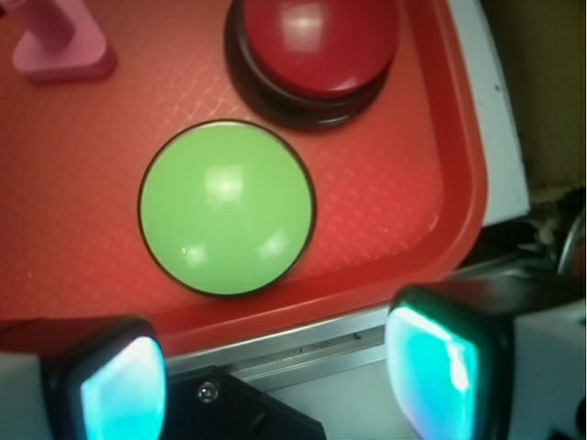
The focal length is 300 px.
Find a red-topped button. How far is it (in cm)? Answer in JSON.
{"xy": [321, 48], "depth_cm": 12.7}
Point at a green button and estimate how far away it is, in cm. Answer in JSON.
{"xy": [227, 205], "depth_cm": 12.4}
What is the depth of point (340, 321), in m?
0.152
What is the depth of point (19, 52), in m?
0.131
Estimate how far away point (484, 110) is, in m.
0.178
